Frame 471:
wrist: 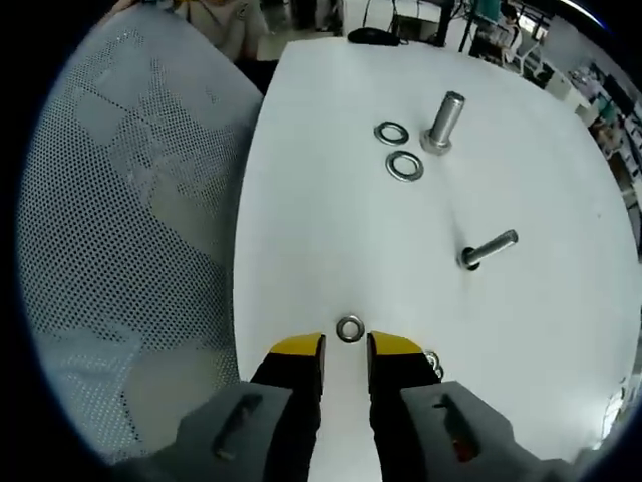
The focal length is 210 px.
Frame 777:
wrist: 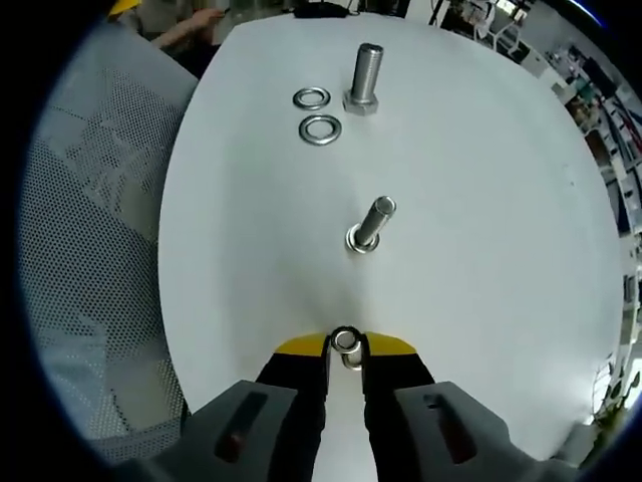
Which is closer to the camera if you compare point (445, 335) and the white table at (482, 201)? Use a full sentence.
Comparing how far point (445, 335) and the white table at (482, 201) are from the camera, the nearer is point (445, 335).
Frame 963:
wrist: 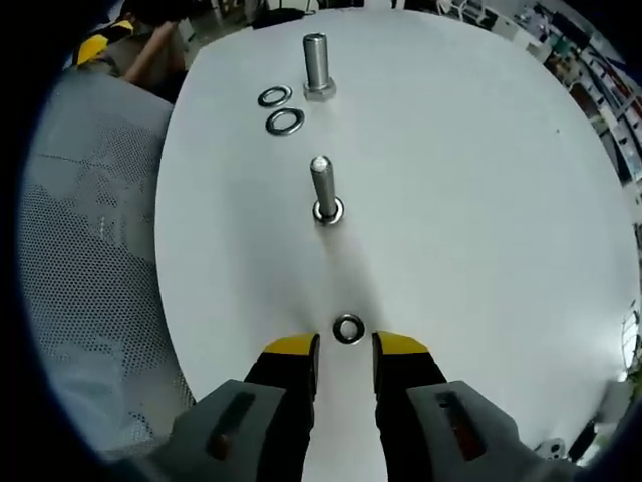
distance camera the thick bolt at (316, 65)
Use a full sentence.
From the lens, the thick bolt at (316, 65) is about 13.5 centimetres away.
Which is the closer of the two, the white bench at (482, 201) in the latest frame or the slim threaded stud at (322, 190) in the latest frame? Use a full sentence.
The white bench at (482, 201) in the latest frame and the slim threaded stud at (322, 190) in the latest frame differ in depth, and the closer of them is the slim threaded stud.
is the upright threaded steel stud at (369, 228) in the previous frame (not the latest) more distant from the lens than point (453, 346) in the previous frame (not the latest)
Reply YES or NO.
NO
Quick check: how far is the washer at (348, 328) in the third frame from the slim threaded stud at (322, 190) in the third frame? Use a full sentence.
The washer at (348, 328) in the third frame and the slim threaded stud at (322, 190) in the third frame sit about 8.6 centimetres from each other.
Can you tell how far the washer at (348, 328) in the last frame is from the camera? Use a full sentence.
Measured from the camera, the washer at (348, 328) in the last frame is 12.8 centimetres away.
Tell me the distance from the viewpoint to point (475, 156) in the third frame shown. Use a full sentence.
The depth of point (475, 156) in the third frame shown is 15.8 centimetres.
